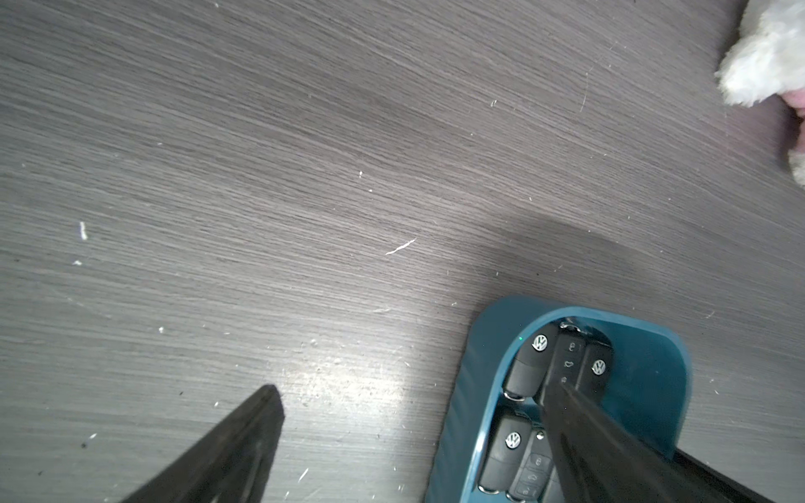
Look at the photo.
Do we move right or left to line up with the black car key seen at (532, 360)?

right

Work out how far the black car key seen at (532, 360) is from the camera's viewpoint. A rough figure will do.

22 cm

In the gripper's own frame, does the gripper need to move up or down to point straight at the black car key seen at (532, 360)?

down

